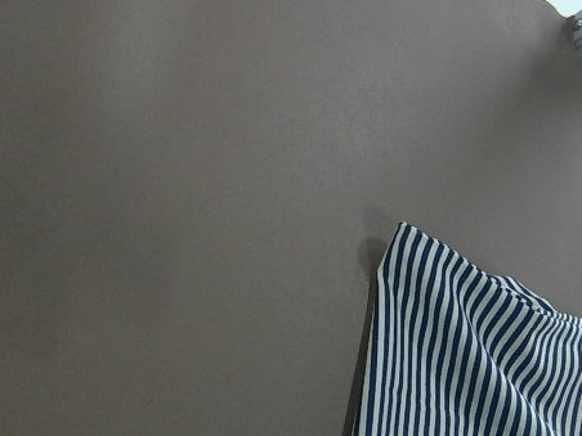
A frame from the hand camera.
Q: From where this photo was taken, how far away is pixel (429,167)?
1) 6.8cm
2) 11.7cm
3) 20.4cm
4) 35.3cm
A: 4
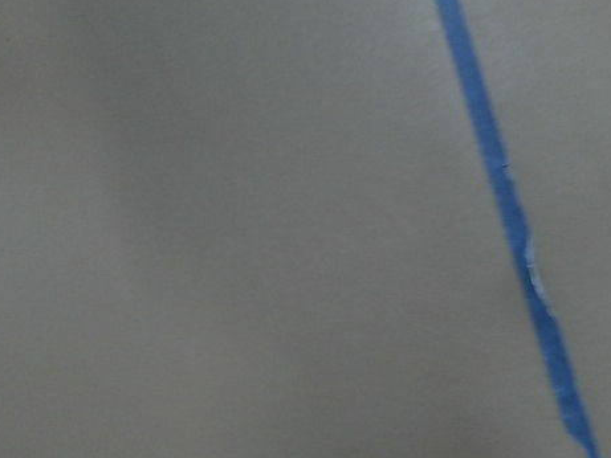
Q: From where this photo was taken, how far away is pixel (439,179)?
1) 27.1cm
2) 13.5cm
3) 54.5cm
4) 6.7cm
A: 1
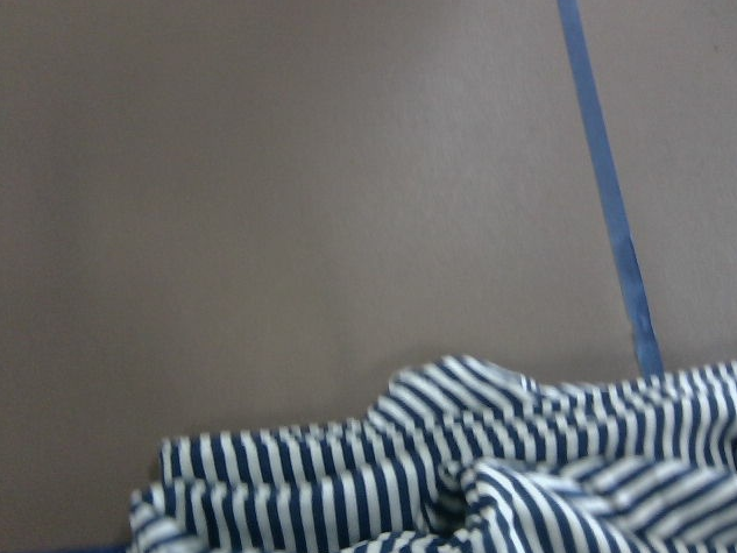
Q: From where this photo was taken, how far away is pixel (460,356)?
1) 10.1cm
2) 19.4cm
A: 2
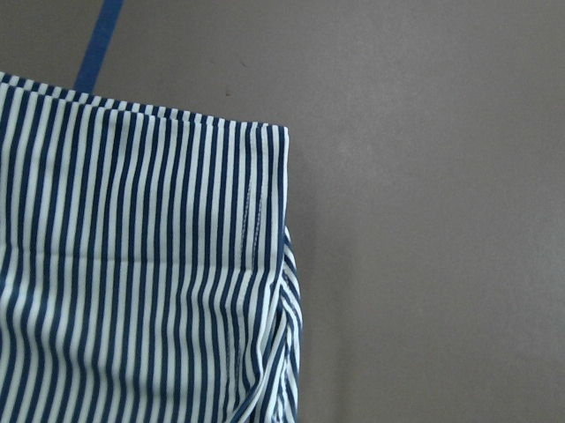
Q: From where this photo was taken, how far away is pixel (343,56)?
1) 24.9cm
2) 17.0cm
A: 1
